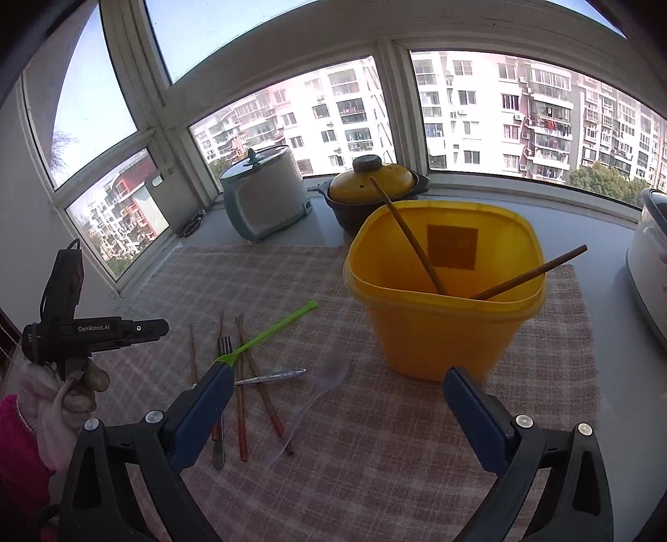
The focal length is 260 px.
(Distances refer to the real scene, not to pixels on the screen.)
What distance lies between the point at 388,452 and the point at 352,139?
1.951 ft

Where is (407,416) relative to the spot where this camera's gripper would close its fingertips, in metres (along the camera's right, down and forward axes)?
(0.067, 0.085, 0.091)

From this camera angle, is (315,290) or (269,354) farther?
(315,290)

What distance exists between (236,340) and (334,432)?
19.7 cm

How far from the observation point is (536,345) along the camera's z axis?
22.0 cm

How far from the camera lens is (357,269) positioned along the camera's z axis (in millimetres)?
187

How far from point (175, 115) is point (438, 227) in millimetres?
804

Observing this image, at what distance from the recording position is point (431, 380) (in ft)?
0.768

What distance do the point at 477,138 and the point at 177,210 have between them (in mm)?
880

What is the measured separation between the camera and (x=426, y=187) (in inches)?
14.20

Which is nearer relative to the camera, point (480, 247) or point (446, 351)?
point (446, 351)

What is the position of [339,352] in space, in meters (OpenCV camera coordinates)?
(0.004, 0.071, 0.292)

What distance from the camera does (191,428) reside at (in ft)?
0.212

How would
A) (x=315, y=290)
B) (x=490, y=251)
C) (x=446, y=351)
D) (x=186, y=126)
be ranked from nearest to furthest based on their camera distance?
(x=446, y=351) → (x=490, y=251) → (x=315, y=290) → (x=186, y=126)

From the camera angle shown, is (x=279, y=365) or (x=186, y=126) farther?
(x=186, y=126)

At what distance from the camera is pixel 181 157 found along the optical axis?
25.55 inches

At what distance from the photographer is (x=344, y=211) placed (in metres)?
0.389

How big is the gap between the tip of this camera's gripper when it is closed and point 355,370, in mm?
152

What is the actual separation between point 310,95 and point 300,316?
0.493 meters

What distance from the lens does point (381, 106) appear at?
432 mm

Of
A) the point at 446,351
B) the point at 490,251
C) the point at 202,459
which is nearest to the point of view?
the point at 446,351

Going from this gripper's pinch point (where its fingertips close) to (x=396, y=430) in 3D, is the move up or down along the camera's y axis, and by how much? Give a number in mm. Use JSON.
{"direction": "down", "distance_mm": 97}

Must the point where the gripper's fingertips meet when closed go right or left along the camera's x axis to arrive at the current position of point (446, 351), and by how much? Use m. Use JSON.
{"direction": "right", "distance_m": 0.081}

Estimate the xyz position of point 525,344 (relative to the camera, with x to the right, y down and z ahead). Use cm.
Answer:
(21.3, 6.0, 22.7)

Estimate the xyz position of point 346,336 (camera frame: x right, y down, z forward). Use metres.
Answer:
(0.012, 0.055, 0.305)

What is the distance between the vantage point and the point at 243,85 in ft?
1.420

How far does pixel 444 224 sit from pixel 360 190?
190 mm
